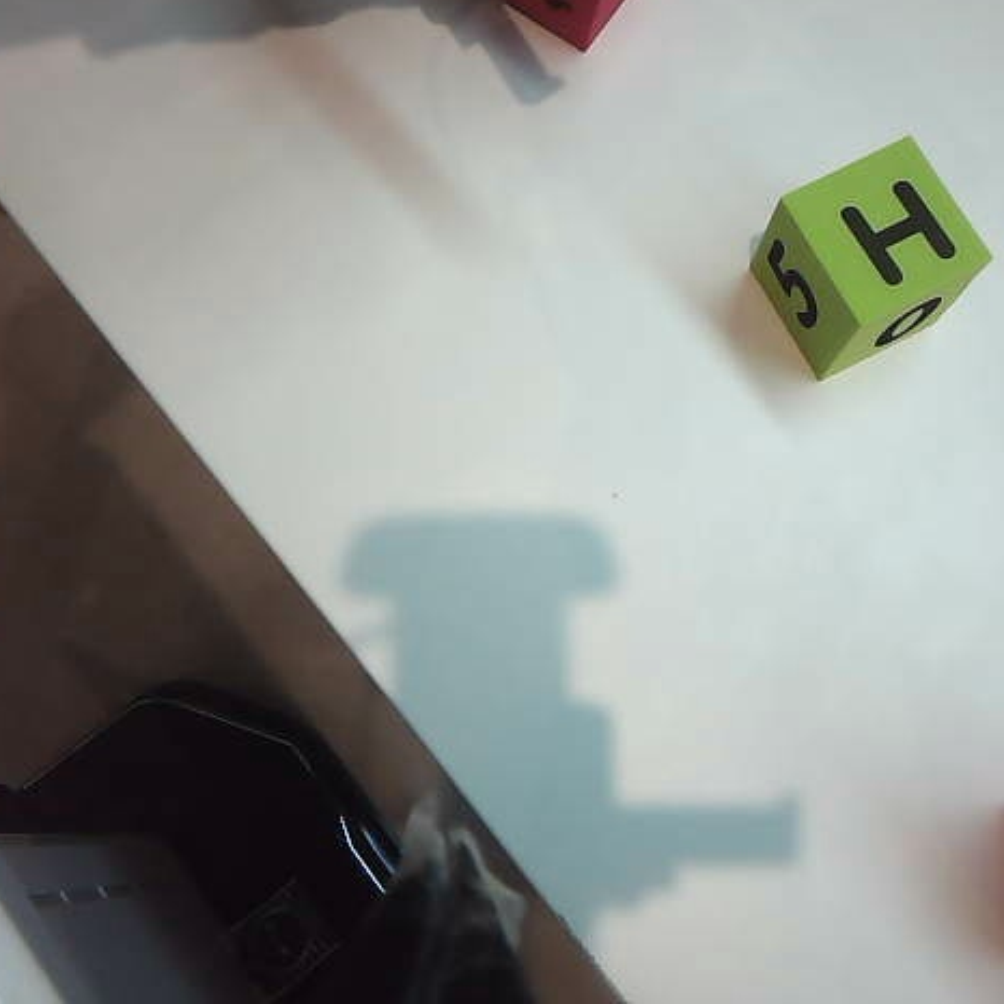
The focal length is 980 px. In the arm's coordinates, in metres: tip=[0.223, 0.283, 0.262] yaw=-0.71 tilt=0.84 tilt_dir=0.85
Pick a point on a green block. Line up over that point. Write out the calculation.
Green block: at (865, 255)
Spot straight below the gripper: (506, 804)
Gap right in the image ≈ 0.113 m
Gap up in the image ≈ 0.171 m
Image right, in the arm's axes = (cos(yaw), sin(yaw)) = (cos(-0.71), sin(-0.71)) = (0.758, -0.652)
Image up, in the arm's axes = (-sin(yaw), cos(yaw)) = (0.652, 0.758)
Move = gap right × image right + gap up × image up = 0.113 × (0.758, -0.652) + 0.171 × (0.652, 0.758) = (0.197, 0.056) m
New position = tip + move = (0.223, 0.283) + (0.197, 0.056) = (0.420, 0.339) m
Length of the move = √(0.197² + 0.056²) = 0.205 m
Lined up before the move (within 0.02 m)? 0.205 ≥ 0.02, so no
